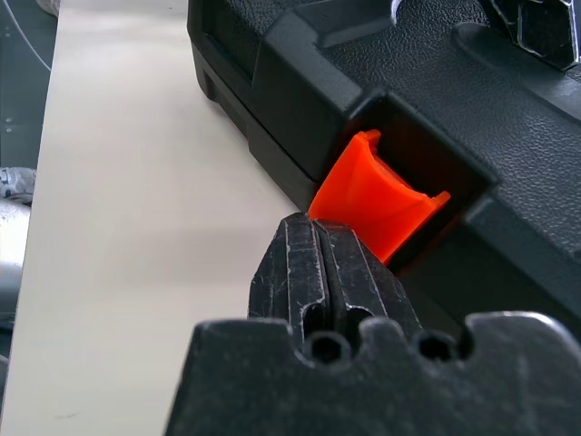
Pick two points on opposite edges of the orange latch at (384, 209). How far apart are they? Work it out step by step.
Physical span ~ 2.6 cm
Endpoints: (334, 165), (413, 234)
Span in pixels = sqrt((413 - 334)**2 + (234 - 165)**2) = 105 px
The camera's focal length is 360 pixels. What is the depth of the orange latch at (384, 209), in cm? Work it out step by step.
Distance from the camera = focal length * physical span / span in pixels = 360 * 2.6 / 105 = 8.9 cm
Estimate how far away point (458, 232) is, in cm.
7.9
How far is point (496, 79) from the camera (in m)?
0.11
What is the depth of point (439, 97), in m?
0.10
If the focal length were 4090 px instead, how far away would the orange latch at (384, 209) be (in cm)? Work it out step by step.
Distance from the camera = focal length * physical span / span in pixels = 4090 * 2.6 / 105 = 101.3 cm
